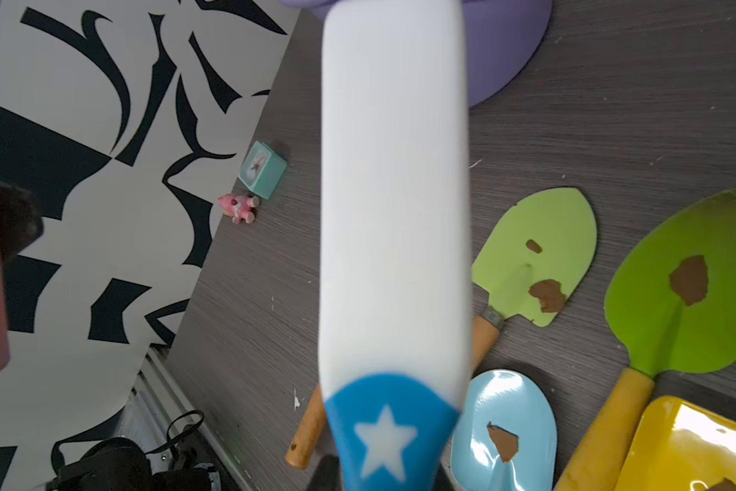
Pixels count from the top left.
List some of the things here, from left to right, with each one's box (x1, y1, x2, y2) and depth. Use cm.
1. pink toy figurine: [219, 194, 260, 224]; 52.5 cm
2. teal box: [239, 141, 286, 199]; 50.7 cm
3. green trowel: [472, 187, 597, 371]; 28.0 cm

